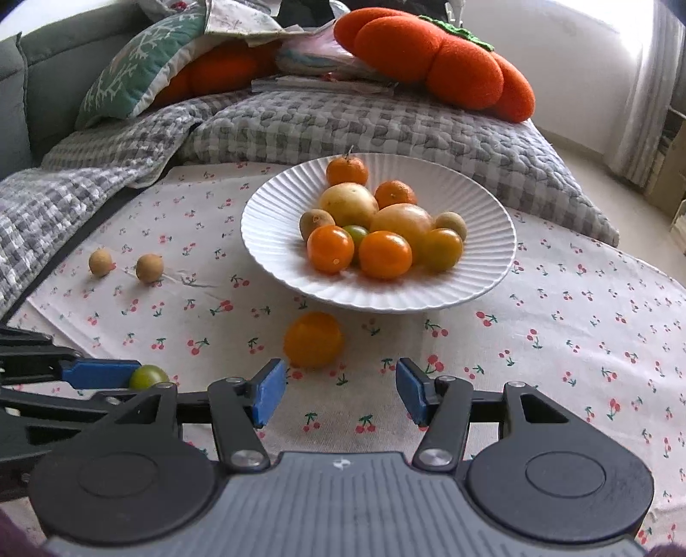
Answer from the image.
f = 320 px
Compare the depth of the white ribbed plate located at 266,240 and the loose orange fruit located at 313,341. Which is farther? The white ribbed plate is farther.
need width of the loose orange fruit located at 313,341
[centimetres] My estimate is 3.7 centimetres.
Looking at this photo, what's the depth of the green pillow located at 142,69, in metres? That's 0.362 metres.
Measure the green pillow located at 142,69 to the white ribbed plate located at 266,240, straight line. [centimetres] Around 46.6 centimetres.
